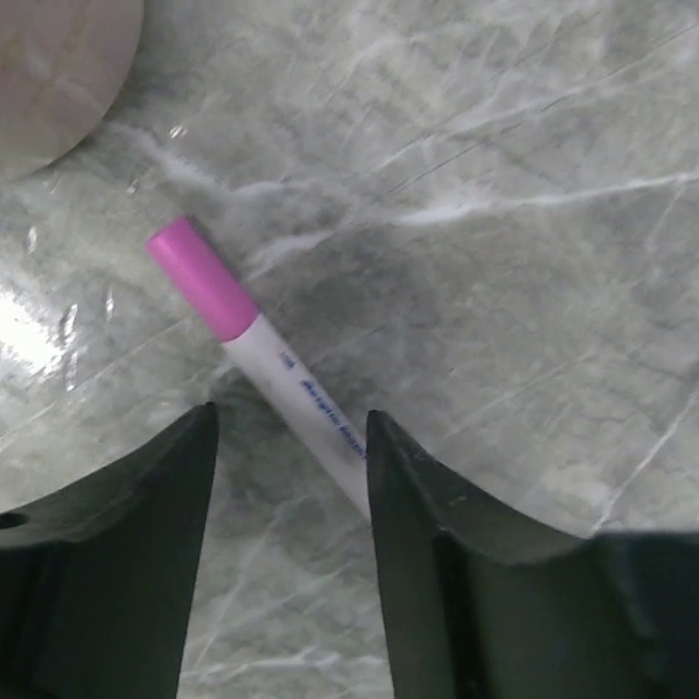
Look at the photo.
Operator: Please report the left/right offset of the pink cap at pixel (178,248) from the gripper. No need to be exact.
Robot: left 3 centimetres
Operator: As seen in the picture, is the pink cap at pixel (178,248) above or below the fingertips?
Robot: above
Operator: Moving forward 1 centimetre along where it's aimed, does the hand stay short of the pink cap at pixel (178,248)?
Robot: yes
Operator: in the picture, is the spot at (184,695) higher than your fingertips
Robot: no
